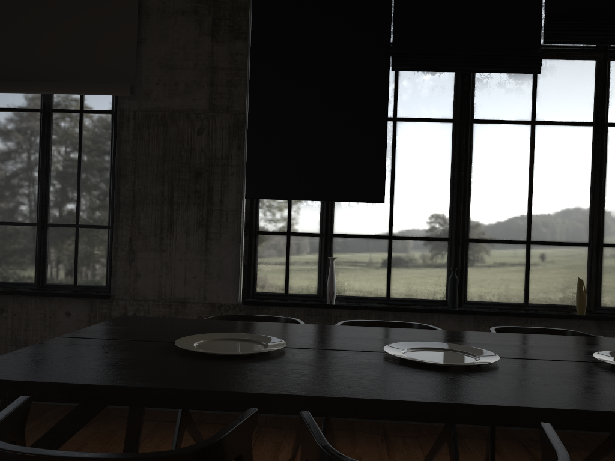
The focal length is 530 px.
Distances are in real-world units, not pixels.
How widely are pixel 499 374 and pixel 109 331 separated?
198 cm

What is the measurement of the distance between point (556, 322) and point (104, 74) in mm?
4425

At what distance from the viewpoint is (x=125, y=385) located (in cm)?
183

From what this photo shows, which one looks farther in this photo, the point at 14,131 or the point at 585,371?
the point at 14,131

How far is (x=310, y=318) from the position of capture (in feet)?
15.1

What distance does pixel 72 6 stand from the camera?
15.3 feet

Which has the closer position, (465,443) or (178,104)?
(465,443)

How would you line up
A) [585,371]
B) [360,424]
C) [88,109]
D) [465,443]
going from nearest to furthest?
1. [585,371]
2. [465,443]
3. [360,424]
4. [88,109]

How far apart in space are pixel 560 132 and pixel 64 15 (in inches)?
175

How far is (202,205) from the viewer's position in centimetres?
466

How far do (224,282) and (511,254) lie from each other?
2507 mm

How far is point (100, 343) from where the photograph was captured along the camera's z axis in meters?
2.52

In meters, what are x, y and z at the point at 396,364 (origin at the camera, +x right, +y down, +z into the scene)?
(0.39, 0.51, 2.32)

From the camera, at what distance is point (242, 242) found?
4735 mm

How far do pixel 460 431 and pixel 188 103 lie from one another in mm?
3634

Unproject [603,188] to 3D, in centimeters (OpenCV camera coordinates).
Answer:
(254, -51, 457)

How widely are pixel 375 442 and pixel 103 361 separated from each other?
259 cm

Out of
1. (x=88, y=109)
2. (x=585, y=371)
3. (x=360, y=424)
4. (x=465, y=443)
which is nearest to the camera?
(x=585, y=371)

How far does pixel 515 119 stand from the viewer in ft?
15.1

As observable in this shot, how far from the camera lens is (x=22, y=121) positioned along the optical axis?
4840 millimetres

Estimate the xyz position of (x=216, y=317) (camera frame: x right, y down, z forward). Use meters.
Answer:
(-0.63, 0.49, 3.71)

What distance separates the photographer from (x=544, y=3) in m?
4.60
